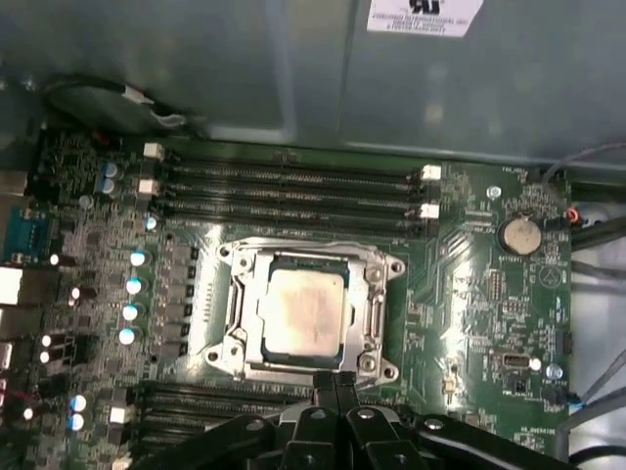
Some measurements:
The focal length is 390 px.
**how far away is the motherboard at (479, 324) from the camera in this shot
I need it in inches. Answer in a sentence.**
The estimated depth of the motherboard at (479, 324) from the camera is 8.2 inches.

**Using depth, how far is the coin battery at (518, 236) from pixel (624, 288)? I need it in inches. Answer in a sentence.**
The straight-line distance between the coin battery at (518, 236) and pixel (624, 288) is 3.1 inches.

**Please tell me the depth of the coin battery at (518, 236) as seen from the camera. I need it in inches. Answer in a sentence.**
The coin battery at (518, 236) lies at roughly 8.2 inches from the camera.

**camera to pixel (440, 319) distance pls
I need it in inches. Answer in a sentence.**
From the viewpoint of this photo, pixel (440, 319) is 8.2 inches away.

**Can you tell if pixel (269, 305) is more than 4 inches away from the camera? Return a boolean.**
True

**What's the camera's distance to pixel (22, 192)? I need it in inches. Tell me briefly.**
The depth at pixel (22, 192) is 7.6 inches.

